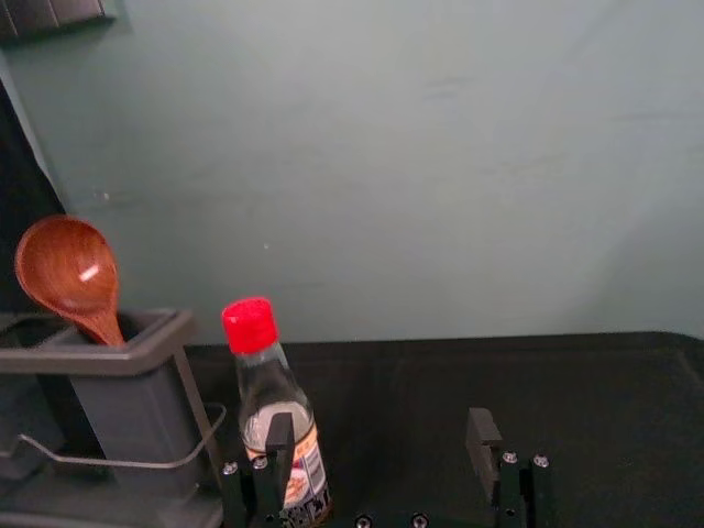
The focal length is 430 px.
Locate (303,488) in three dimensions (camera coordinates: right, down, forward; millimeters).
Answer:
(-32, 149, 286)

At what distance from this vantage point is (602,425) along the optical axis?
366 mm

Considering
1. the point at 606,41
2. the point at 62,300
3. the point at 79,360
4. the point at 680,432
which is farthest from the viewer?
the point at 606,41

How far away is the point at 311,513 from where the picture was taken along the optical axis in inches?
11.65

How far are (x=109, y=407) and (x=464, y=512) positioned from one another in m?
0.25

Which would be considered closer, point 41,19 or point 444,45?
point 444,45

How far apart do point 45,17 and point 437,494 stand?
0.92 m

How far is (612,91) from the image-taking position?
65.0 cm

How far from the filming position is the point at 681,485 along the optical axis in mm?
309

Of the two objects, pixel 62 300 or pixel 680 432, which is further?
pixel 680 432

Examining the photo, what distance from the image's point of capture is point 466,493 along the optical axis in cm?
32.5

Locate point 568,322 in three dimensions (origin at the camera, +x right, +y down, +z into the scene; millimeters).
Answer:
(404, 108, 803)

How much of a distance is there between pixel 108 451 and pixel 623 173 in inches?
30.40

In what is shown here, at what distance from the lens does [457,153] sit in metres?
0.73

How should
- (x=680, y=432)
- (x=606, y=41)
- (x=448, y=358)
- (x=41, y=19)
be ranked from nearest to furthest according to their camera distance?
1. (x=680, y=432)
2. (x=448, y=358)
3. (x=606, y=41)
4. (x=41, y=19)

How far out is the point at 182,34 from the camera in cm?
73.1

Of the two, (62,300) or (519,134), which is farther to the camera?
(519,134)

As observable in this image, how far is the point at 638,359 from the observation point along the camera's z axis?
431 millimetres

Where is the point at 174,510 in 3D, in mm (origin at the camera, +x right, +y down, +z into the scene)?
(-129, 179, 312)

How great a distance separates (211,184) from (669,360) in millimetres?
751

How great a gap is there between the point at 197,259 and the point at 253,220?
0.523 ft

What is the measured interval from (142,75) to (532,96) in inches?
26.39

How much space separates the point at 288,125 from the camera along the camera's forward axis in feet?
2.49
